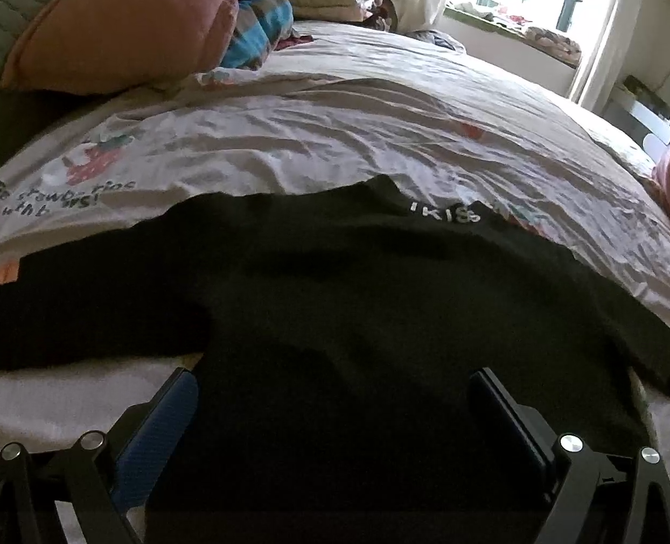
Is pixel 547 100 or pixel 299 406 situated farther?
pixel 547 100

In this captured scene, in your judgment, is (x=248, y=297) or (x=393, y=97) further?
(x=393, y=97)

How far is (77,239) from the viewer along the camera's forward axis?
260 millimetres

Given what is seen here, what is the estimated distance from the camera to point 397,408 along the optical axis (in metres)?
0.20

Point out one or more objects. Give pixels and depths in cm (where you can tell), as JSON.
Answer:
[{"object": "white strawberry-print sheet", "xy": [331, 128], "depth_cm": 44.9}, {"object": "pink pillow", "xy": [132, 15]}]

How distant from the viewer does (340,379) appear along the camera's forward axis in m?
0.21

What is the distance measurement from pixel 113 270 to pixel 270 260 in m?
0.14

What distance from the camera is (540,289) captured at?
301 millimetres

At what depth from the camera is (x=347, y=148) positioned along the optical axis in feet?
1.39

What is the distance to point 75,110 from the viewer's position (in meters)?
0.42

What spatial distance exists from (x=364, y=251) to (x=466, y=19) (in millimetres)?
2786

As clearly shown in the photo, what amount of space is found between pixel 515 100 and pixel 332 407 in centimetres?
109.4

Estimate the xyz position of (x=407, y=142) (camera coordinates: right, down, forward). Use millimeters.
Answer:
(111, -198, 472)

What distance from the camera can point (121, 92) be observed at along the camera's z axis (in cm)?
45.3

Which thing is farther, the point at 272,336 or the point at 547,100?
the point at 547,100

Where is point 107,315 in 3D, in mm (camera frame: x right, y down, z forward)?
(-176, 32, 212)

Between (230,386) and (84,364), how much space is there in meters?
0.12

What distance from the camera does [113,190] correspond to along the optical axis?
12.21 inches
